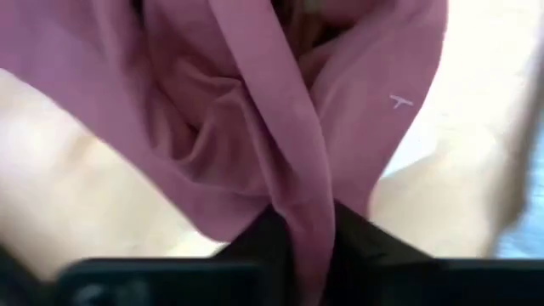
### What is the distance between the maroon cloth located at (x=303, y=212) and the point at (x=465, y=150), measured point to point? Measure in inches. No need to be exact.
3 inches

### If I drew a straight line from the point at (x=285, y=136) to the point at (x=168, y=201), how long would it be?
a) 2 inches
b) 3 inches
b

### Which is farther out, the maroon cloth located at (x=303, y=212) or the point at (x=465, y=150)?
a) the maroon cloth located at (x=303, y=212)
b) the point at (x=465, y=150)
b

### Please tell me the depth of the point at (x=490, y=65) as seen from the camera.
a) 2 inches
b) 4 inches
b

### Which object, the point at (x=168, y=201) or the point at (x=285, y=136), has more distance to the camera?
a) the point at (x=168, y=201)
b) the point at (x=285, y=136)
a

### Let me know whether the point at (x=467, y=50) is farther from the camera than 2 inches.
a) No
b) Yes
b

